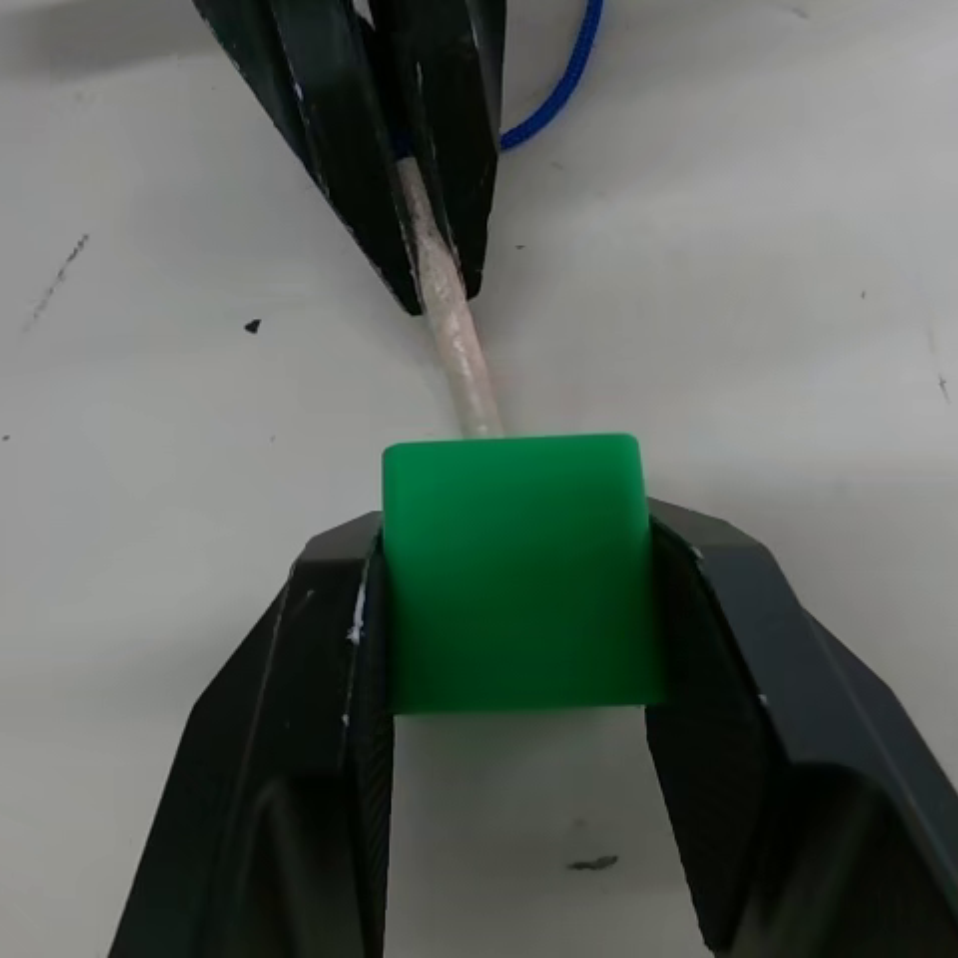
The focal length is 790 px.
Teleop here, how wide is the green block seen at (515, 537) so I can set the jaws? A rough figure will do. 3 centimetres
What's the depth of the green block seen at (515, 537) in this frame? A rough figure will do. 8 centimetres
